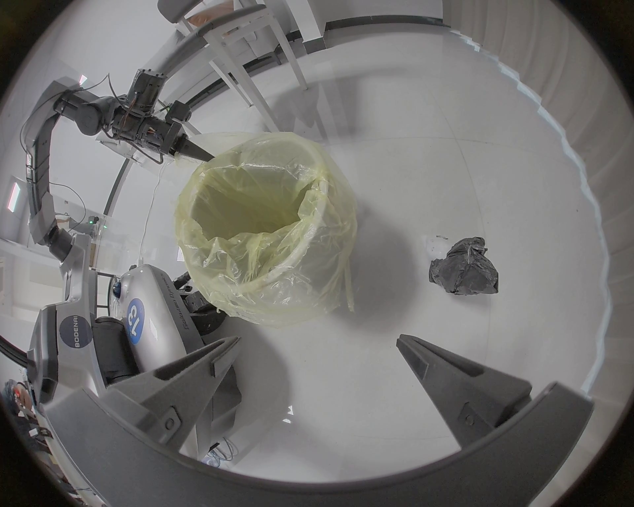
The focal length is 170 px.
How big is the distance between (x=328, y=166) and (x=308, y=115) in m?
0.558

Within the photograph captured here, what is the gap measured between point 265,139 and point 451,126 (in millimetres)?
558

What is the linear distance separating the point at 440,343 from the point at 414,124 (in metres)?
0.593

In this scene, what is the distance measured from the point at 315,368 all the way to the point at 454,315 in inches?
13.08

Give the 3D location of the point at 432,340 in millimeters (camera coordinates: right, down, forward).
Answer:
(244, 181, 292)

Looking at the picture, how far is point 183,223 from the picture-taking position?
0.673ft

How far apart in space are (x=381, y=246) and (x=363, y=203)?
116 mm

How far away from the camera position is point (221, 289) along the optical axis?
0.576 feet

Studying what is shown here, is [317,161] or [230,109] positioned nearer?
[317,161]

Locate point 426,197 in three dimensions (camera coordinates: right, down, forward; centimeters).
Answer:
(26.4, -13.6, 35.2)

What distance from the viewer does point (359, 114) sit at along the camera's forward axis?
18.35 inches

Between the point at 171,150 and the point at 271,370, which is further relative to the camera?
the point at 271,370

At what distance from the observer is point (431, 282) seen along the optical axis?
0.316m

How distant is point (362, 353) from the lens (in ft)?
1.093

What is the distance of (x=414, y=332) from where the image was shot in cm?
30.9

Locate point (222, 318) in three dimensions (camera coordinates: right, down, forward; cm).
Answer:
(-27.1, 18.6, 44.3)

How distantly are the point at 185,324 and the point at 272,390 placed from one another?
284mm

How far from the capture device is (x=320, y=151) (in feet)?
0.633

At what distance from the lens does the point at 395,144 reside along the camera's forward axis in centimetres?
40.4

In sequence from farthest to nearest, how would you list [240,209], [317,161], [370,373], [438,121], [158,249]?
[158,249], [438,121], [370,373], [240,209], [317,161]

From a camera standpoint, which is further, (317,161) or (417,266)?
(417,266)

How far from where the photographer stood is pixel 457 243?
212 millimetres

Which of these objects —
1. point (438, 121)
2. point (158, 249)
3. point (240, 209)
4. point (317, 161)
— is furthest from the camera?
point (158, 249)
